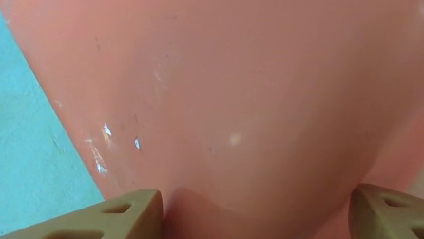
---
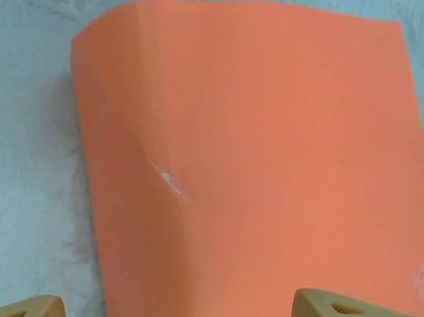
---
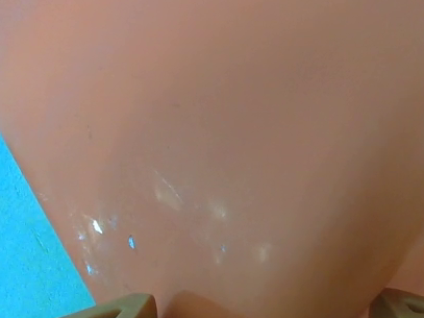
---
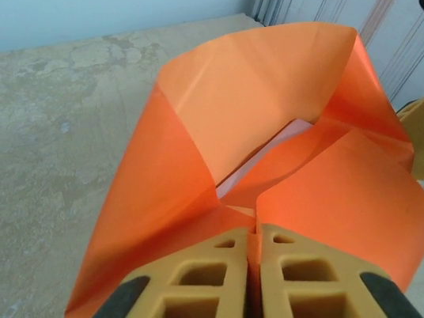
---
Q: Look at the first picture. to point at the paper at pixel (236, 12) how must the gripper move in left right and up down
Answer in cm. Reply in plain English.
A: Roughly 0.5 cm to the left and 4.4 cm up.
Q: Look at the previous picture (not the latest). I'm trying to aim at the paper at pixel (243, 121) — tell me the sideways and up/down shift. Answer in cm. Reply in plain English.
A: That's 0.4 cm to the left and 3.9 cm up.
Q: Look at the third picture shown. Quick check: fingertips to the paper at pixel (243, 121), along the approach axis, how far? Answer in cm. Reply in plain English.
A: I'd say 1.7 cm.
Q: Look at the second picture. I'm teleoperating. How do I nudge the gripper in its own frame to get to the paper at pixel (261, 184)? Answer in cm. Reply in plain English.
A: About 3.0 cm to the right, 0.1 cm up and 5.7 cm forward.
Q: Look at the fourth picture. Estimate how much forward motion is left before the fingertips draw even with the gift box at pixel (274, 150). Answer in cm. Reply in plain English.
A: 7.0 cm forward.
